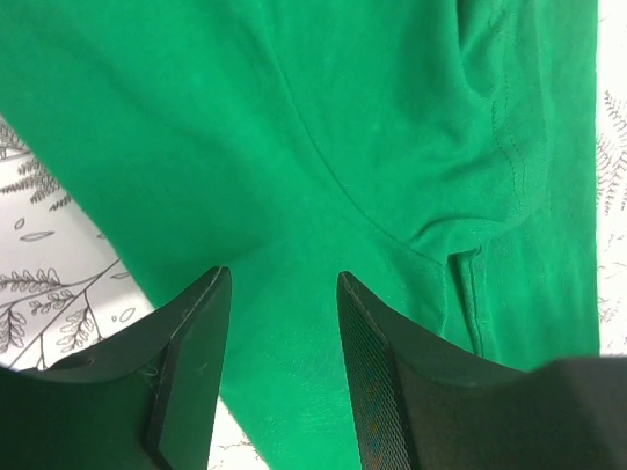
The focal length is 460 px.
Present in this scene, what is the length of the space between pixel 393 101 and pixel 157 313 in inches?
4.95

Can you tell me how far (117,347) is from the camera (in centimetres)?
8.1

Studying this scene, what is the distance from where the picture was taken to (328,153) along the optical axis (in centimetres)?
17.7

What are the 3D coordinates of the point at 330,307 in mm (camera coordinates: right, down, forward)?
(8, 32, 206)

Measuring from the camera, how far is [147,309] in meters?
0.16

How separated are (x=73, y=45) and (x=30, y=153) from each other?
3.4cm

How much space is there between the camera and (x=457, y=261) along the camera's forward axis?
0.24m

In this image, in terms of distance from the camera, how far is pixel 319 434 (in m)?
0.23

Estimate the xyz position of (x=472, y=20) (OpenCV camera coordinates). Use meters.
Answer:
(0.064, -0.087, 0.184)

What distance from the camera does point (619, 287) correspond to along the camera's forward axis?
0.36 metres

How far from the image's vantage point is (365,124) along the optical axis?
0.18 m

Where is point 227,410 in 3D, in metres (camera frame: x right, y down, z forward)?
(-0.038, 0.078, 0.201)

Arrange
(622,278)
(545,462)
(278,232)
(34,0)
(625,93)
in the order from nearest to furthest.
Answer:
1. (545,462)
2. (34,0)
3. (278,232)
4. (625,93)
5. (622,278)

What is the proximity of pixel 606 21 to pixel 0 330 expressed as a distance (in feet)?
1.00

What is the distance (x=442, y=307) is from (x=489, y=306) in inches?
1.92

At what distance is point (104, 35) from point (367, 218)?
0.12m

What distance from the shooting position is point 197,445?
98mm

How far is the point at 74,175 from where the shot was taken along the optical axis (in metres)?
0.13

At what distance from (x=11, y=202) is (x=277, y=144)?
0.09m

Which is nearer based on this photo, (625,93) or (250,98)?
(250,98)

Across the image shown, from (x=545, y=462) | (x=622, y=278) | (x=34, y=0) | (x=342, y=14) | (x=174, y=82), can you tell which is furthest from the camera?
(x=622, y=278)

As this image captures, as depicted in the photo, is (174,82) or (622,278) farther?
(622,278)

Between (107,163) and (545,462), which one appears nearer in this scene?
(545,462)
